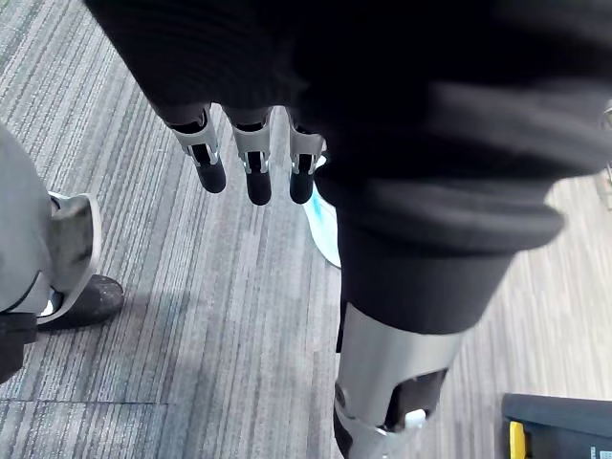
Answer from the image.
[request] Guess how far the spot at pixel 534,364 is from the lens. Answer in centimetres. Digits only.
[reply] 120.0
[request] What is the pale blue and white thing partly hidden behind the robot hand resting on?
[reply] It is resting on the grey streaked floor.
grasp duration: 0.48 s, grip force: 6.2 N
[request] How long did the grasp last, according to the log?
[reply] The grasp lasted 0.48 s.
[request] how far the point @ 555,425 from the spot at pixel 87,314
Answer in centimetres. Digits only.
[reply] 118.5
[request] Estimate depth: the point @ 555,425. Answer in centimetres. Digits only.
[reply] 83.2
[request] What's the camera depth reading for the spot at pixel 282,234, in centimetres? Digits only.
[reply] 54.7
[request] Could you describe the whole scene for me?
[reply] A robot hand with black and silver fingers fills much of the view, with a streaked grey floor below it. A rounded grey and black part is at the left edge, and a pale blue and white item is partly hidden behind the hand. A dark object with a yellow strip sits in the bottom right corner.
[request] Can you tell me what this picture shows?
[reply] A black and silver robot hand is seen up close from above, hanging over a grey streaked floor.
